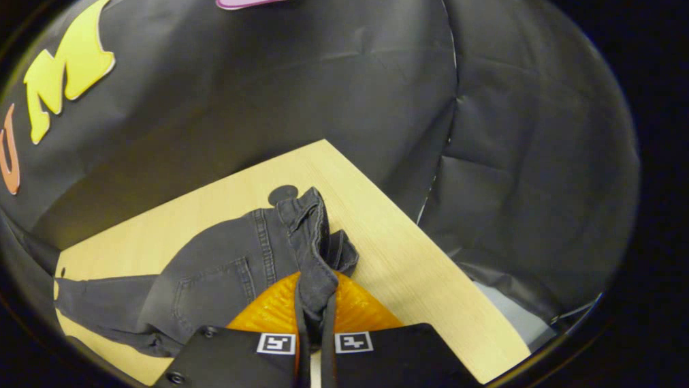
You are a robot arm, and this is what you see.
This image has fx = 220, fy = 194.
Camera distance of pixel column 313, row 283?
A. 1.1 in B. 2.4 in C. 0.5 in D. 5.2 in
D
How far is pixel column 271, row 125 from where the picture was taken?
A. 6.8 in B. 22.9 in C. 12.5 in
C
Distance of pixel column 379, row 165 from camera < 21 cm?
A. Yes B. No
B
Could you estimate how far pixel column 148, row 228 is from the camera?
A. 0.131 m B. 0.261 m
B
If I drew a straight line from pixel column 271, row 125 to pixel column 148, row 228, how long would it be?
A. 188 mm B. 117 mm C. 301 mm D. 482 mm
C
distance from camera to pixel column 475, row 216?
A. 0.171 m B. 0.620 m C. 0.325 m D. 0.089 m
B
